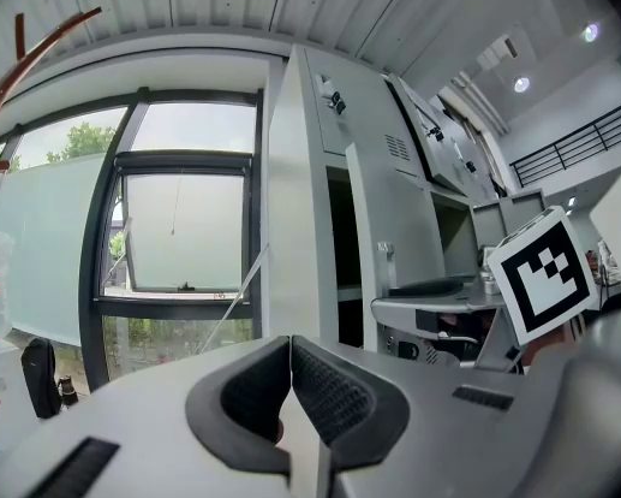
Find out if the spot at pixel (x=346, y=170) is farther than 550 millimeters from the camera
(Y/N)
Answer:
N.
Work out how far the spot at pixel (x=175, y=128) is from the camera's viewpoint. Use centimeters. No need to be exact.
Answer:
I'd estimate 94 centimeters.
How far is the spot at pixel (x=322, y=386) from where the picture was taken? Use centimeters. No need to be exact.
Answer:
It's about 8 centimeters away.
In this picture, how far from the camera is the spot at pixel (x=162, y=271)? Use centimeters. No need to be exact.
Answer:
Looks like 93 centimeters.
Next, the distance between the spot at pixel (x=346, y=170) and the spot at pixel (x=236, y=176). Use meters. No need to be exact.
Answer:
roughly 0.95 meters
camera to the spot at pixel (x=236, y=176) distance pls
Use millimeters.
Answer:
Around 1039 millimeters.
